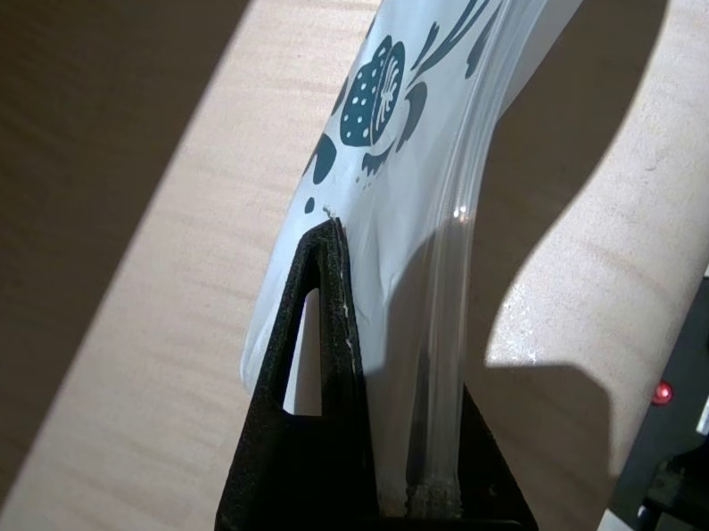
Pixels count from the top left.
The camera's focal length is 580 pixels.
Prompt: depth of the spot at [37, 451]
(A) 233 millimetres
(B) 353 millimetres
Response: A

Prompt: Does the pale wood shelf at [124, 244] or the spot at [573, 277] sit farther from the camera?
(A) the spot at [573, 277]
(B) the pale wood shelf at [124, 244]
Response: B

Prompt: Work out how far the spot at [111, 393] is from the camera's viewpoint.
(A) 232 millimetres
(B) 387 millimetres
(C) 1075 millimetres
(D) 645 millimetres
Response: A

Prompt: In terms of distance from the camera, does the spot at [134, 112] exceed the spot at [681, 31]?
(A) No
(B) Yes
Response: B

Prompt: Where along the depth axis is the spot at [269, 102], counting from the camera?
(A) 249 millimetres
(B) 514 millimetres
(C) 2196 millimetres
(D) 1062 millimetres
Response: A

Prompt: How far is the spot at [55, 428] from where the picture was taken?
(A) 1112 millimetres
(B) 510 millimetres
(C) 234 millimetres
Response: C

